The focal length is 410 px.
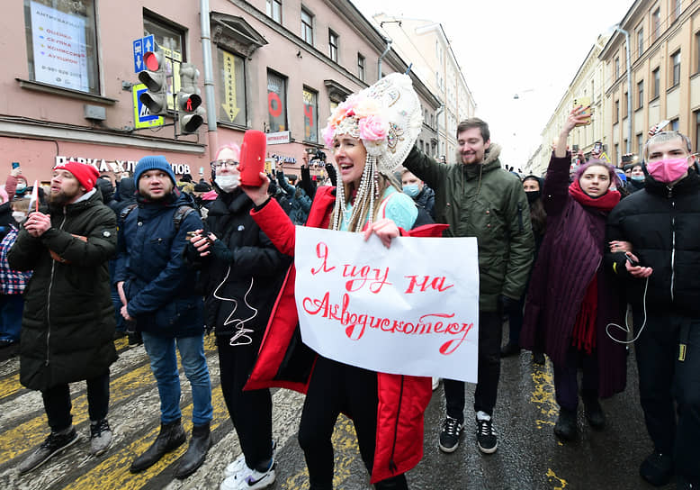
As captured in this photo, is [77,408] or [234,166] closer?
[234,166]

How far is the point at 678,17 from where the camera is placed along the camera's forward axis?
62.8ft

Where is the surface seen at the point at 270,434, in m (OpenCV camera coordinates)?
(-0.48, 1.13, 2.45)

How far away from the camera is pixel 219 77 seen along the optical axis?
12.5m

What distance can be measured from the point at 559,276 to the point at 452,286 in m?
1.73

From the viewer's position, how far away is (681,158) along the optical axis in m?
2.30

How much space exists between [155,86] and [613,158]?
32620mm

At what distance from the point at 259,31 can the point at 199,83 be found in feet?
12.8

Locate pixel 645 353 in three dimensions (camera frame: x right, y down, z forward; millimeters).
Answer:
(1786, 655, 2477)

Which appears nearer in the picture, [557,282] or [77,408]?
[557,282]

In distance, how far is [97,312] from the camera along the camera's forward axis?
9.50ft

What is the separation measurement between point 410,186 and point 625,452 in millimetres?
3010

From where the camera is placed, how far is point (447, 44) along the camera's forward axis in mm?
43250

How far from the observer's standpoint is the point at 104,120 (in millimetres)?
8977

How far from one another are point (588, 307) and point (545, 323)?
0.32 meters

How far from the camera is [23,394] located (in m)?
3.89

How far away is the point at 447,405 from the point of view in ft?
9.59

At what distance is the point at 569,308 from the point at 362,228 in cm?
185

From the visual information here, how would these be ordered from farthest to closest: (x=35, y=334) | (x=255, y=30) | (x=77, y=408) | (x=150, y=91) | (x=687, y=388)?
(x=255, y=30) → (x=150, y=91) → (x=77, y=408) → (x=35, y=334) → (x=687, y=388)

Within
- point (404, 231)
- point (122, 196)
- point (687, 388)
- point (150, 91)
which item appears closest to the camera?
point (404, 231)

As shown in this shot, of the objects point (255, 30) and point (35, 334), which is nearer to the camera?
point (35, 334)

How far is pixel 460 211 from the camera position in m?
2.81

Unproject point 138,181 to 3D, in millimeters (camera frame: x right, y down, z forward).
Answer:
(-1390, -416, 2689)
